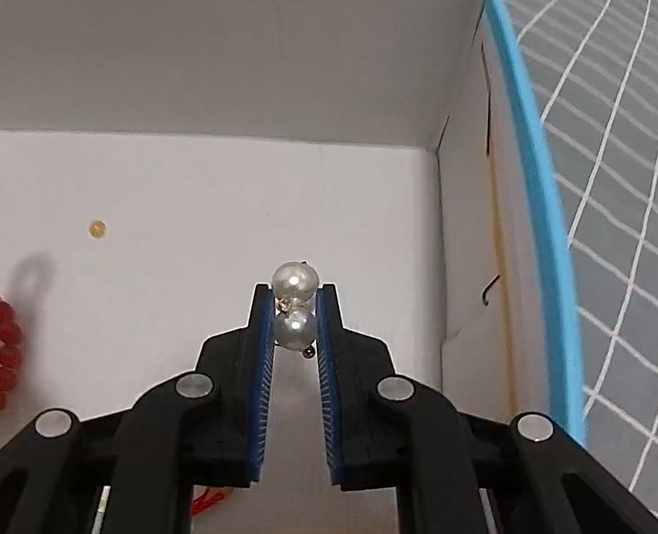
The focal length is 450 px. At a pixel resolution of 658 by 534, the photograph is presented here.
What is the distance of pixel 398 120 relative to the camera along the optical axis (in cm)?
23.5

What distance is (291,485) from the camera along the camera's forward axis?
0.190 m

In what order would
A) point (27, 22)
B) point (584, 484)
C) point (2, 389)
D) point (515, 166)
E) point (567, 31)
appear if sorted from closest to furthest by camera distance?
1. point (584, 484)
2. point (515, 166)
3. point (27, 22)
4. point (2, 389)
5. point (567, 31)

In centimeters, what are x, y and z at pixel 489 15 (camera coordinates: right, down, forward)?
(6.4, -9.4, 14.8)

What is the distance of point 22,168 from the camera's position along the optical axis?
247mm

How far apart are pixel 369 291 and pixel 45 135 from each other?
0.237 meters

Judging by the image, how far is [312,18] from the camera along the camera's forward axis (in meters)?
0.174

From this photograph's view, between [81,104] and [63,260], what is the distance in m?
0.095

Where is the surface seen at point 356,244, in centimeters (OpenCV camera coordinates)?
(1.4, -1.1, 23.4)

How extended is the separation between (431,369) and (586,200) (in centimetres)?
14.9

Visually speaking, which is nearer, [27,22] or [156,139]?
[27,22]

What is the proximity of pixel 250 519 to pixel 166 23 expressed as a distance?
0.763ft

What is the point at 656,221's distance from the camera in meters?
0.250

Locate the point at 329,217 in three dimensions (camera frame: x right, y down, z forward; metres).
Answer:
(0.000, -0.026, 0.240)

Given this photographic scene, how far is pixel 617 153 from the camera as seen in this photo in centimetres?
27.3

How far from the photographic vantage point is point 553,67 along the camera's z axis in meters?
0.308

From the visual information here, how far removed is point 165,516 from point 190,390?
2.8 cm

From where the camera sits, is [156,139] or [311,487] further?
[156,139]

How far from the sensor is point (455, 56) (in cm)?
18.8

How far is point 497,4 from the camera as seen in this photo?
0.477 feet

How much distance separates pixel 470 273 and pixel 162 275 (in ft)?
0.495

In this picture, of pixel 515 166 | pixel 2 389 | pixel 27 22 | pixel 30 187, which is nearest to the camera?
pixel 515 166

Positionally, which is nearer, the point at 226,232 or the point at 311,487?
the point at 311,487
